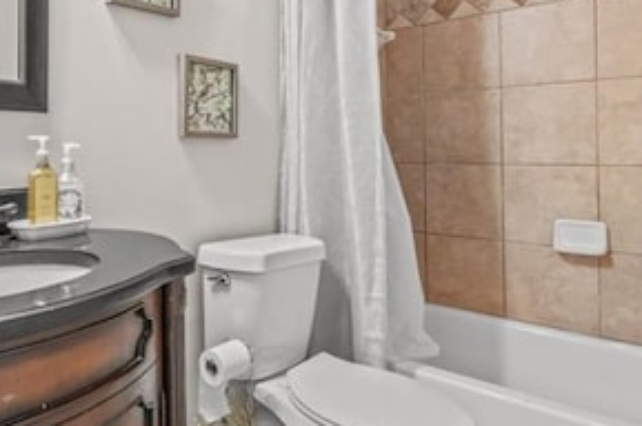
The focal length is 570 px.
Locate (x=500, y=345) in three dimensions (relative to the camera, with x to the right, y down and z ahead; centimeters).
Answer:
(68, 51, 257)

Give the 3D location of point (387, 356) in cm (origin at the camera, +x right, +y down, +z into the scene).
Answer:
(19, 45, 202)

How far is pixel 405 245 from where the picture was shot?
2.03m

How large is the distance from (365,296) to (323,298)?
19 cm

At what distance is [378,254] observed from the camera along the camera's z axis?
6.40ft

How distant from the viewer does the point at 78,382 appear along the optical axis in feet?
2.53

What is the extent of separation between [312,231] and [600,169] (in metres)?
1.16

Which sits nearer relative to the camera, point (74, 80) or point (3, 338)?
point (3, 338)

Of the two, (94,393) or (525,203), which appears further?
(525,203)

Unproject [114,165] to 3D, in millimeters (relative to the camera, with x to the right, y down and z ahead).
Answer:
(-556, -128, 1454)

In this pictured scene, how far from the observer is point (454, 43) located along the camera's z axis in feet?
8.64

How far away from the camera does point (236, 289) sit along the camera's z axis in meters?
1.66

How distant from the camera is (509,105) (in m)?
2.55

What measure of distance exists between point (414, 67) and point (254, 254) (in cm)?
151

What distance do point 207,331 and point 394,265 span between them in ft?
2.24

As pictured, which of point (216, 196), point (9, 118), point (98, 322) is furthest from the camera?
point (216, 196)

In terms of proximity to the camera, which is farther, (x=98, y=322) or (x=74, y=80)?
(x=74, y=80)

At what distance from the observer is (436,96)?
8.87ft

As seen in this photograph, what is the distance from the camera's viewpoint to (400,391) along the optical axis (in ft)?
5.45

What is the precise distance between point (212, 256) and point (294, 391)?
0.42 meters

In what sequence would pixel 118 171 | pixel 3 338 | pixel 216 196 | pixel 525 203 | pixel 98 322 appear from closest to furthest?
pixel 3 338, pixel 98 322, pixel 118 171, pixel 216 196, pixel 525 203

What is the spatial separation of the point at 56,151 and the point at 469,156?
6.08 ft

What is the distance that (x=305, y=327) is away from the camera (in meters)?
1.83
